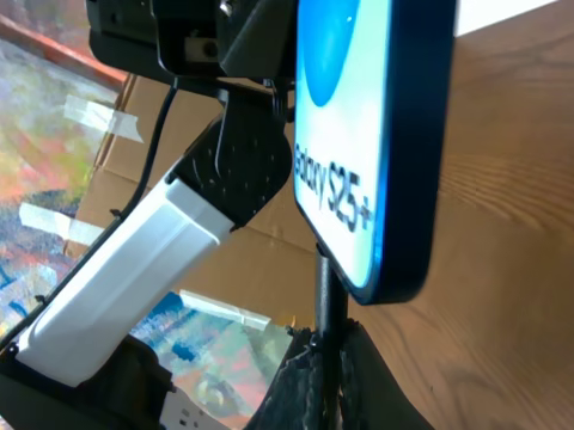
Estimate how far from the lens the point at (466,239) is. Reply in plain English. -> It's roughly 55.9 centimetres from the lens.
Estimate how far from the lens the point at (298,405) is. Reply in plain English. -> It's roughly 6.2 centimetres from the lens.
Estimate how far from the lens the point at (471,195) is. Reply in plain English. -> It's roughly 59.1 centimetres from the lens.
Estimate how far from the lens the point at (562,109) is. Reply in plain English. -> It's roughly 48.0 centimetres from the lens.
Estimate how far from the lens the point at (294,263) is. Reply in plain English. -> It's roughly 95.8 centimetres from the lens.
Estimate how far from the lens the point at (516,145) is. Reply in plain English. -> It's roughly 53.7 centimetres from the lens.
Tell me the distance from the viewpoint to the point at (561,403). Reply in plain English. -> Close to 34.2 centimetres.
